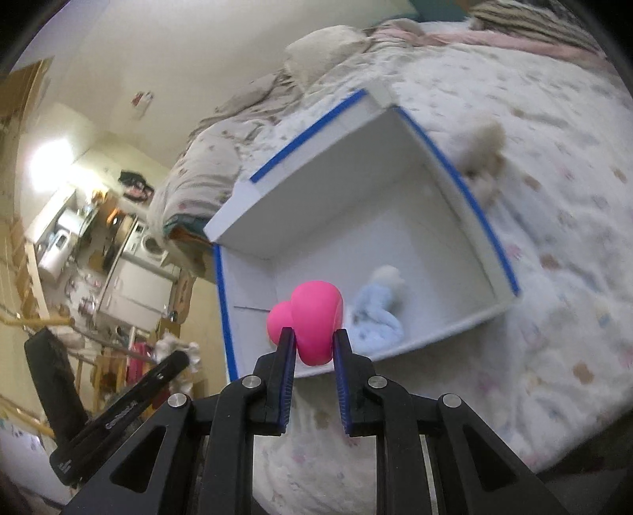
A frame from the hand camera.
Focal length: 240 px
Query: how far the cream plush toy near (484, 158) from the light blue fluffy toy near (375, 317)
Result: Approximately 25.7 centimetres.
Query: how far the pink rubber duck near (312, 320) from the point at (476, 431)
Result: Approximately 8.4 centimetres.
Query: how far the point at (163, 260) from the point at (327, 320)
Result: Approximately 116.0 centimetres.
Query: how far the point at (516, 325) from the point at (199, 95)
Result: Approximately 188.4 centimetres.
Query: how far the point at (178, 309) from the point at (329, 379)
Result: Approximately 244.0 centimetres.
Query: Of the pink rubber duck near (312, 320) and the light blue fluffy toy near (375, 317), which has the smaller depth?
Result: The nearer one is the pink rubber duck.
